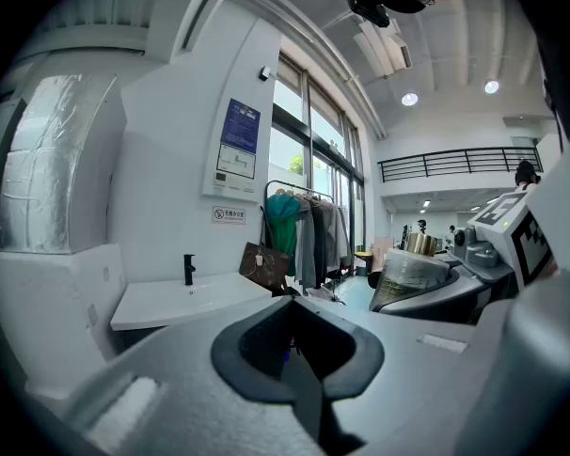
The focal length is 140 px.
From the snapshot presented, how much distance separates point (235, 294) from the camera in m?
0.679

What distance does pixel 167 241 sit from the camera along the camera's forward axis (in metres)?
0.701

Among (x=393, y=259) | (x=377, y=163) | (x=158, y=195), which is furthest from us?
(x=377, y=163)

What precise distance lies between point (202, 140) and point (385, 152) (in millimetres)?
5239

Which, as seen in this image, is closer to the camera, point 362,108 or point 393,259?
point 393,259

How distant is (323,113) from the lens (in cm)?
244.6

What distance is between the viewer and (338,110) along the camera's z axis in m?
2.965

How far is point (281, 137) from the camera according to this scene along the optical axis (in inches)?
68.24

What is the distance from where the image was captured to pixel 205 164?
0.838m

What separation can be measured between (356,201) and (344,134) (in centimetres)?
173.0

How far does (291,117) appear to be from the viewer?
5.419 ft

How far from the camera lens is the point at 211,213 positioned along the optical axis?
0.890m

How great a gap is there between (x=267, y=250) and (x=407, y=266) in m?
0.990

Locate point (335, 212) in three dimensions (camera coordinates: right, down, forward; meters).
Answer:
(0.505, -0.162, 1.373)

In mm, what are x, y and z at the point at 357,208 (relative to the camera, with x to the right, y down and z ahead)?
(1802, -494, 3259)

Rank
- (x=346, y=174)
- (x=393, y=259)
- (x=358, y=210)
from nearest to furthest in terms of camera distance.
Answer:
1. (x=393, y=259)
2. (x=346, y=174)
3. (x=358, y=210)

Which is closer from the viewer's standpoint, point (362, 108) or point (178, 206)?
point (178, 206)

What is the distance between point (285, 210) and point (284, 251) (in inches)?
13.48

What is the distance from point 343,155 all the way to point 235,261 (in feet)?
10.364

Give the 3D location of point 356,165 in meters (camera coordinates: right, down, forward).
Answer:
(1.869, -1.652, 3.343)

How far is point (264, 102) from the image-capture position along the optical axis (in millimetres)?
1098

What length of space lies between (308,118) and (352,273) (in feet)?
10.744

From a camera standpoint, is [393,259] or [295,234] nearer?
[393,259]
